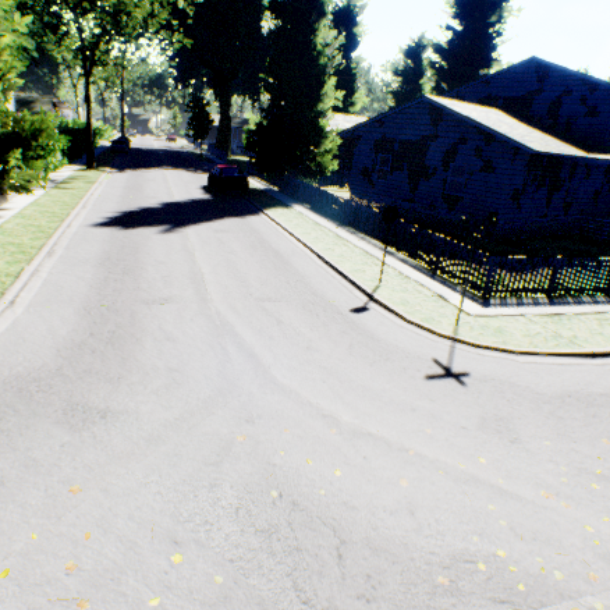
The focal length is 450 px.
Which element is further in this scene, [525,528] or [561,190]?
[561,190]

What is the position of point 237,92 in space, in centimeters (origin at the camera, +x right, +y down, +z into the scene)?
(-1112, -3468, 7016)

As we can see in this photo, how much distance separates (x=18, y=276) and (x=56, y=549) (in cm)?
851

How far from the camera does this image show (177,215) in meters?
20.5

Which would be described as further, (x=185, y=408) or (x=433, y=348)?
(x=433, y=348)

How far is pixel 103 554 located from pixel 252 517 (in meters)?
1.53

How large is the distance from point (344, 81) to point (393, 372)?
171ft

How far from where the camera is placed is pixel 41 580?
411cm

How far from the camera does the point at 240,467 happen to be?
5.76 m

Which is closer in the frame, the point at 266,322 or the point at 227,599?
the point at 227,599

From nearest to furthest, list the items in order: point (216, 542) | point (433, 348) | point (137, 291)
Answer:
point (216, 542) → point (433, 348) → point (137, 291)

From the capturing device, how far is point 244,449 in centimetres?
608

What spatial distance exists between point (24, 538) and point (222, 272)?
9302 millimetres

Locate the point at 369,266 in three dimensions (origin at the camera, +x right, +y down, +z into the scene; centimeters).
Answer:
(215, -134, 1512)

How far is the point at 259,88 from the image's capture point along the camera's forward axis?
189 ft

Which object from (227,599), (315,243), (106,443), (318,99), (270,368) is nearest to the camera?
(227,599)

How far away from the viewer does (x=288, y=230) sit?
19324 millimetres

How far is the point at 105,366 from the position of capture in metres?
7.55

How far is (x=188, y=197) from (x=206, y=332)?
18703 millimetres

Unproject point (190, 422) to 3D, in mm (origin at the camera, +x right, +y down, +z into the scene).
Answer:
(-1668, 1673, 6450)

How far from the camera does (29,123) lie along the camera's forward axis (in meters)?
16.7

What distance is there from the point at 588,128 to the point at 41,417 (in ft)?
103

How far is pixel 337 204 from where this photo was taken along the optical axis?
22991 mm
